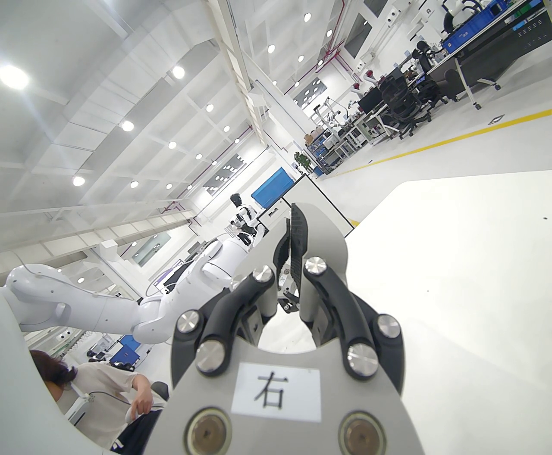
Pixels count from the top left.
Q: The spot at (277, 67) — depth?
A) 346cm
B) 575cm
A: B) 575cm
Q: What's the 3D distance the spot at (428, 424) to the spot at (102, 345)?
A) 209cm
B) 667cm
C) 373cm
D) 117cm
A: B) 667cm
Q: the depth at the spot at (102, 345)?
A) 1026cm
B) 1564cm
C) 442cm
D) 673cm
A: C) 442cm
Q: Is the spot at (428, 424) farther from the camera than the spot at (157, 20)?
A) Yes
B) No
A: B) No
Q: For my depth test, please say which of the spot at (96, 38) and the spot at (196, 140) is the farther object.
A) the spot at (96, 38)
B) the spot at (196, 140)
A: B) the spot at (196, 140)
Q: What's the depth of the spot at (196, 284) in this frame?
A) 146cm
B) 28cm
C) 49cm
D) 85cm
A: C) 49cm
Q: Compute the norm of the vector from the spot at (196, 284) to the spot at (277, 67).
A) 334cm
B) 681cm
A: B) 681cm
